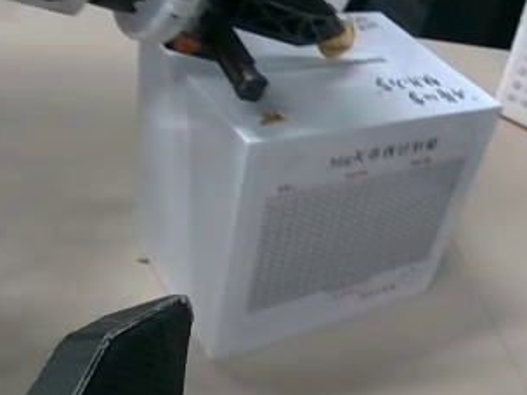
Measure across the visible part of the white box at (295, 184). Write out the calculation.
Physical span ≈ 20.2 cm
Opposite edges: (137, 207), (480, 158)
Apparent span = √((480 − 137)² + (207 − 158)²) = 346 px
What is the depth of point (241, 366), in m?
0.382
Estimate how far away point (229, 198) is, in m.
0.304
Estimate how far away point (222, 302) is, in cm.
34.3
